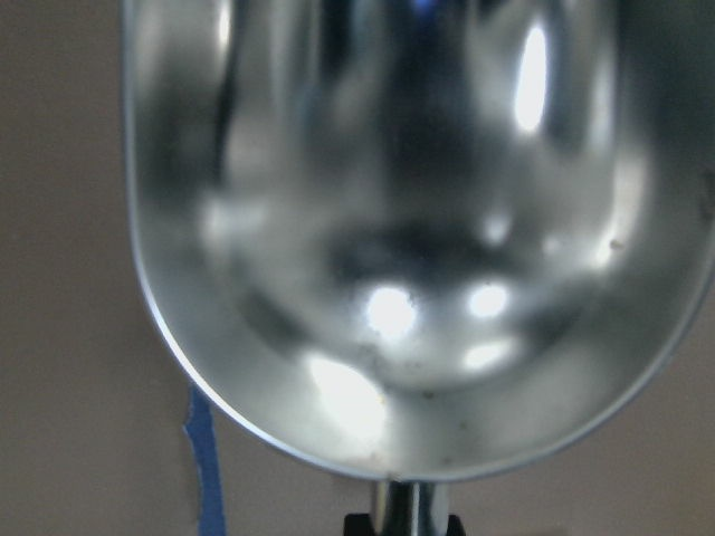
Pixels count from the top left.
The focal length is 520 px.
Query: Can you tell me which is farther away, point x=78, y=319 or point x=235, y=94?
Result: I'd go with point x=78, y=319.
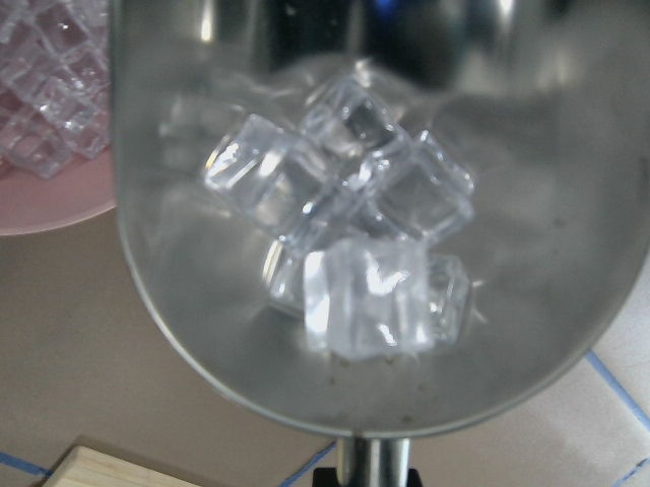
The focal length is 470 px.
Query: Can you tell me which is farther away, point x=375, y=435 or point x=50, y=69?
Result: I'd go with point x=50, y=69.
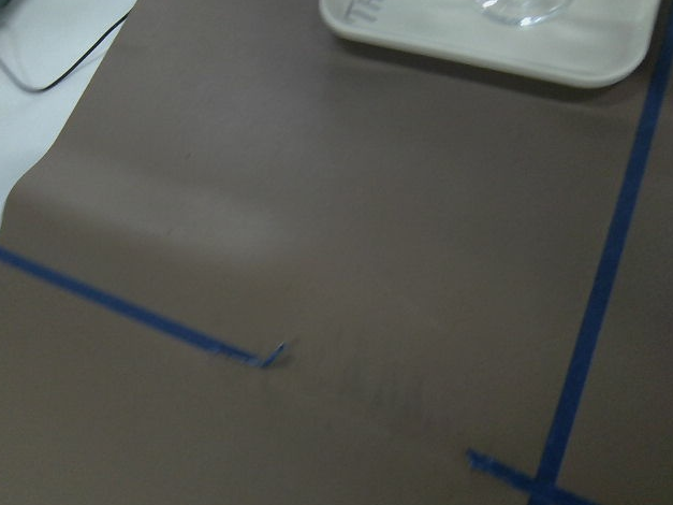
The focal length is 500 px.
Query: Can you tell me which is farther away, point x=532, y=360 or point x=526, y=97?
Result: I'd go with point x=526, y=97.
